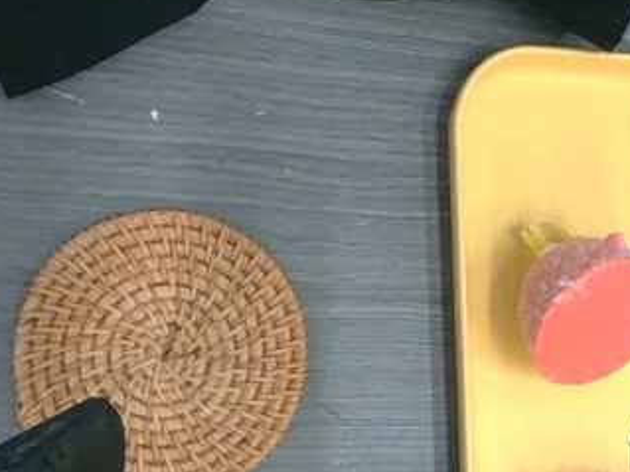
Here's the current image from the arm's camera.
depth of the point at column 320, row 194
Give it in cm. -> Around 31 cm.
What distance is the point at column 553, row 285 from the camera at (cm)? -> Around 29 cm.
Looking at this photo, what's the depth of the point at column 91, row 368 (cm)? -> Around 28 cm.
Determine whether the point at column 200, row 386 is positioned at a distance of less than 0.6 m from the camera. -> Yes.
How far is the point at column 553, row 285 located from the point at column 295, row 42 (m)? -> Around 0.13 m.
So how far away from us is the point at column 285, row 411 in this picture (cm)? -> Around 30 cm.
